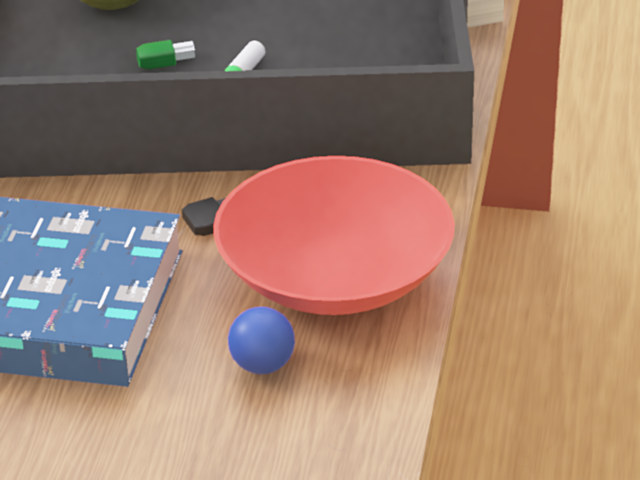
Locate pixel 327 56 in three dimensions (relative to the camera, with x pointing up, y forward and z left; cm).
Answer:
(13.6, 143.7, -0.6)

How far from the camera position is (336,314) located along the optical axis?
117.9 centimetres

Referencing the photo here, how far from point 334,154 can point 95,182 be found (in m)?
0.164

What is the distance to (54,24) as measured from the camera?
1481mm

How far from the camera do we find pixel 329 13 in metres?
1.486

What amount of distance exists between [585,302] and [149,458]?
1.170 meters

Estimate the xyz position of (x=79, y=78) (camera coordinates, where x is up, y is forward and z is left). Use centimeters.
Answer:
(10.7, 128.5, 15.9)

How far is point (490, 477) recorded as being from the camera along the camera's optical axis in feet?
6.496

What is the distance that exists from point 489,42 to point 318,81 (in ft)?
0.709

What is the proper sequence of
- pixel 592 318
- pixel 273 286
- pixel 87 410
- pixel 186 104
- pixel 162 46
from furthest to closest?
pixel 592 318, pixel 162 46, pixel 186 104, pixel 273 286, pixel 87 410

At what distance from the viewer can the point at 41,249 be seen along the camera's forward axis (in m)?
1.212

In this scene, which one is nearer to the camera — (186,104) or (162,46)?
(186,104)

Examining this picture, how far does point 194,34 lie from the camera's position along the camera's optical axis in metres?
1.466

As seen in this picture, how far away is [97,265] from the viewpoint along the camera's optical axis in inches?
47.16

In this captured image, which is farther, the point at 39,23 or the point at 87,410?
the point at 39,23

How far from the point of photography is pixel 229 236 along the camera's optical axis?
122.0 cm

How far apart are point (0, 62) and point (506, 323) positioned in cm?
88.9
